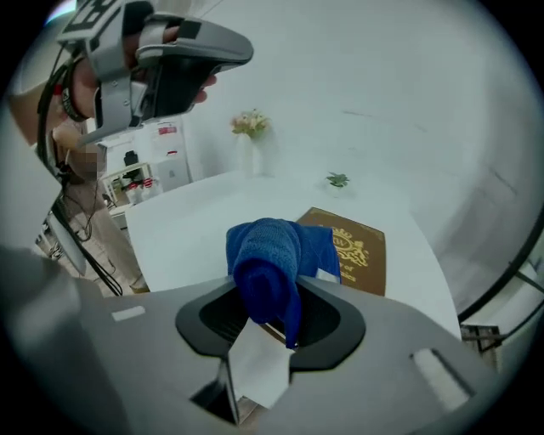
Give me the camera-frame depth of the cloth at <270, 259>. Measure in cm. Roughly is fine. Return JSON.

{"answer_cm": 8}

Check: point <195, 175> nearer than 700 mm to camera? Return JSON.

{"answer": false}

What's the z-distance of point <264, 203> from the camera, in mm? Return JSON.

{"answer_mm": 384}

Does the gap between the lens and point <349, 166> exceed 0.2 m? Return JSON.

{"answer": true}

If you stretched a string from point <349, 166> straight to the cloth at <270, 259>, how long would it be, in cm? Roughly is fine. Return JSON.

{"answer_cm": 51}

